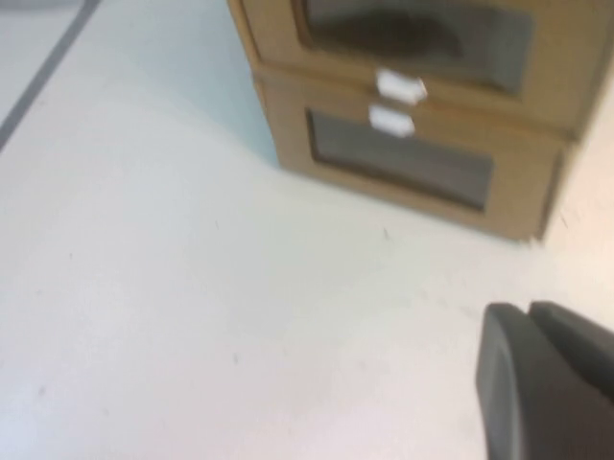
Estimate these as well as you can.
farther from camera: the spot at (164, 77) than the spot at (366, 221)? (Y/N)
Answer: Y
Estimate the distance between the camera and the spot at (559, 50). (in cm)
Answer: 34.9 cm
Say the depth of the spot at (260, 197). (in cm)
Answer: 65.0 cm
How far off is the spot at (513, 239) from whoever took this picture? (in cm)
Answer: 54.4 cm
How far is the spot at (51, 152) from me, looking through this camera? (in cm)
Answer: 77.2 cm
is the spot at (96, 430) closer than 30 cm to the camera
(Y/N)
Answer: N
How far off is the spot at (559, 50) from the spot at (164, 77)? (in cm)
Answer: 58.2 cm
